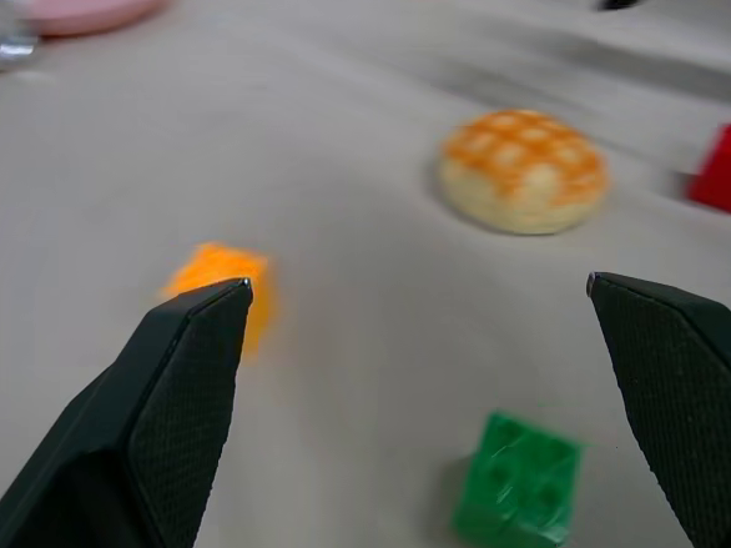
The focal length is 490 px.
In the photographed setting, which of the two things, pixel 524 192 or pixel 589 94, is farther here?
pixel 589 94

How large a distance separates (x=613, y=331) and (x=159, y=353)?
3.12 inches

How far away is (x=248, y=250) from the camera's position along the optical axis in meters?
0.255

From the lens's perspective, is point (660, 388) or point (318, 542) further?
point (318, 542)

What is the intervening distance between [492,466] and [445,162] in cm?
18.6

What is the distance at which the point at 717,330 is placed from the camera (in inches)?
2.65

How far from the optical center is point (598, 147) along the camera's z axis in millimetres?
315

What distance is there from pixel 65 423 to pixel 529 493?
0.418 feet

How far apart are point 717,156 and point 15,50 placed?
1.672ft

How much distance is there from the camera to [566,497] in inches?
5.53

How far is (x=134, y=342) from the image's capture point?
0.070 m

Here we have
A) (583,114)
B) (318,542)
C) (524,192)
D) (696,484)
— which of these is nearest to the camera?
(696,484)

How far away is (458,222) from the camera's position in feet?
0.880

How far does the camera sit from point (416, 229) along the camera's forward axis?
265 millimetres

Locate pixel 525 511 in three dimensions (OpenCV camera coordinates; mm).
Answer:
(46, 69, 140)

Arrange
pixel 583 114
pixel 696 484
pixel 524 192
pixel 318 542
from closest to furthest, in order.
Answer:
1. pixel 696 484
2. pixel 318 542
3. pixel 524 192
4. pixel 583 114

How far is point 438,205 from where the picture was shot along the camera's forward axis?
0.279m

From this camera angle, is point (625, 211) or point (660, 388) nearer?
point (660, 388)

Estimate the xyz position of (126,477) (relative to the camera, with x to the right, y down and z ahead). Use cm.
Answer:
(-2.8, 2.4, 5.7)

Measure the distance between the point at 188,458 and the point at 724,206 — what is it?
0.313m

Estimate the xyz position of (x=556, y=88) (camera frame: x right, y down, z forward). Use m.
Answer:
(0.149, -0.145, 0.374)

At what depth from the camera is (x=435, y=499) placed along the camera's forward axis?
0.549ft
